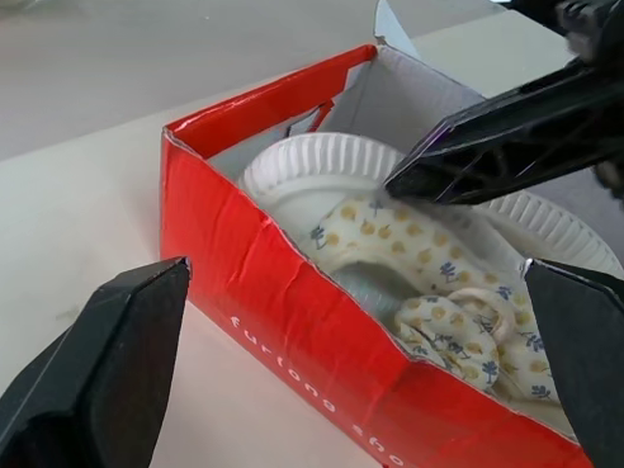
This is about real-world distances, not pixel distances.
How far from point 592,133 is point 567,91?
1.4cm

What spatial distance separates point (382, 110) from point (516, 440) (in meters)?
0.18

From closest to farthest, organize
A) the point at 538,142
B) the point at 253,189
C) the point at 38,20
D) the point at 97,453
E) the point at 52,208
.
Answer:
the point at 97,453 < the point at 538,142 < the point at 253,189 < the point at 52,208 < the point at 38,20

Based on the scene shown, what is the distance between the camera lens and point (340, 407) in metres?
0.18

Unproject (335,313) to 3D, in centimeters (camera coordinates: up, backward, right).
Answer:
(-2.5, -15.2, 0.7)

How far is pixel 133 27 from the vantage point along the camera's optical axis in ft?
1.22

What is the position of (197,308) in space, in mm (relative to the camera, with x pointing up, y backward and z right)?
(-32, -216, -49)

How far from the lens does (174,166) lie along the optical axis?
18.0cm

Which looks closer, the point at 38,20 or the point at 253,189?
the point at 253,189

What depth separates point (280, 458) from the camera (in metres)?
0.18

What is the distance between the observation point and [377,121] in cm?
27.3

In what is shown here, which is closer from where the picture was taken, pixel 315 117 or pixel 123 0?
pixel 315 117

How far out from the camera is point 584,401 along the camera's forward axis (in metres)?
0.08

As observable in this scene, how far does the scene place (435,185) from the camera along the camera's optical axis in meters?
0.17

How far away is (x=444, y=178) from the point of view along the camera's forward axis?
16.2 centimetres

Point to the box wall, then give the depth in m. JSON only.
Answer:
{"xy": [293, 315], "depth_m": 0.168}

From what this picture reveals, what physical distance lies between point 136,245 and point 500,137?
0.16 metres
